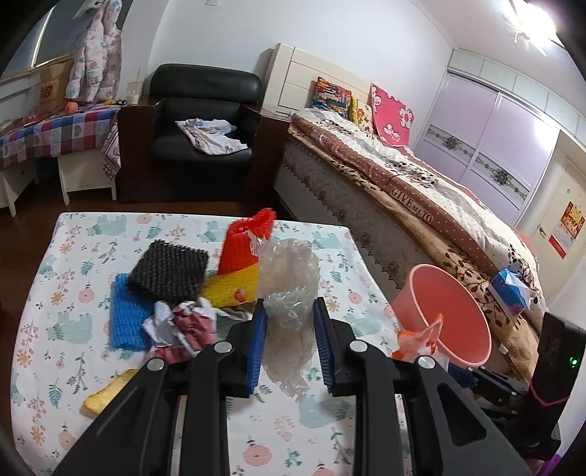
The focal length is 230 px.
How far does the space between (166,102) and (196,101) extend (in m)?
0.21

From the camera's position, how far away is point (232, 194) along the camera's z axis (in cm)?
122.9

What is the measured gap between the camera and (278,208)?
4.370ft

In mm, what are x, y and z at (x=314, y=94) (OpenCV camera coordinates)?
(186, -1238, 1501)

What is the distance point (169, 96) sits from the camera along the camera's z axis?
1049mm

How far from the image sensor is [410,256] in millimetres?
638

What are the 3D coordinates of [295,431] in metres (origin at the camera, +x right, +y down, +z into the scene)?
(0.003, 0.161, 0.151)

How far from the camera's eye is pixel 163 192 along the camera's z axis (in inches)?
40.23

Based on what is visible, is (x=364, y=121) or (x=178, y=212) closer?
(x=178, y=212)

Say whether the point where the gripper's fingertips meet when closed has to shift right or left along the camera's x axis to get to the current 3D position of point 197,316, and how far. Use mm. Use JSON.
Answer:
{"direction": "left", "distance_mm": 77}

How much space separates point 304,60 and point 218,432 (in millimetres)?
1969

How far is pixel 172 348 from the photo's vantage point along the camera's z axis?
15.8 cm

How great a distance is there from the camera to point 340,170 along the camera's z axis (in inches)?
33.76

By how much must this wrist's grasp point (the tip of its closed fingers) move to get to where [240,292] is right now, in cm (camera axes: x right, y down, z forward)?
(-4.8, 0.5, 7.3)

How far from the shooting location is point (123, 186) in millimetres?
895

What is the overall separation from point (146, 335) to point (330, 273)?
259mm

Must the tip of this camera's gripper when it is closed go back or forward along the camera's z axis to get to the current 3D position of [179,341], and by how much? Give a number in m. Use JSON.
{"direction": "forward", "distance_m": 0.031}

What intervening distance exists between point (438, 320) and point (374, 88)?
7.681 ft

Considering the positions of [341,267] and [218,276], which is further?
[341,267]

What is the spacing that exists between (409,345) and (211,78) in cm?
169.0

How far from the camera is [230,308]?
0.687 feet

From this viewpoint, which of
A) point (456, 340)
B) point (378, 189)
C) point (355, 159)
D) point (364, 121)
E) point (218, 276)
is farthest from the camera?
point (364, 121)

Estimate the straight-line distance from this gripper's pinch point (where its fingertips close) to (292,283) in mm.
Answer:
22

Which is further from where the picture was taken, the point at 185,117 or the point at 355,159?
the point at 185,117

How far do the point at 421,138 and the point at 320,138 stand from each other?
8.010ft

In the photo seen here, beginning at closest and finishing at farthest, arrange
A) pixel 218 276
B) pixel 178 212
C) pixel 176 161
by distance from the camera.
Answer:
pixel 218 276
pixel 176 161
pixel 178 212

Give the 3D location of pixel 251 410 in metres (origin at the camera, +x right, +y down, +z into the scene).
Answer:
(-0.035, 0.141, 0.158)
